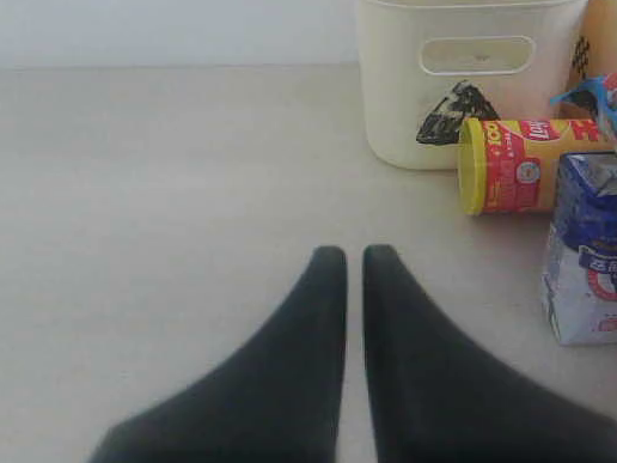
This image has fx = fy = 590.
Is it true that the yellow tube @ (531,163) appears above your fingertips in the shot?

yes

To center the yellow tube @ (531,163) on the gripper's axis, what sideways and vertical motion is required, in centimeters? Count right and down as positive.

(+11.7, +7.7)

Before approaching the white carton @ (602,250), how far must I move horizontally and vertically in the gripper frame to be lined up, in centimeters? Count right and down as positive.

(+12.5, +8.4)

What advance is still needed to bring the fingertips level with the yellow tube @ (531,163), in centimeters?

27.3

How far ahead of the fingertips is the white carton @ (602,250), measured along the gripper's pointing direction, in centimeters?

16.8

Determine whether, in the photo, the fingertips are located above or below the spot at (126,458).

above

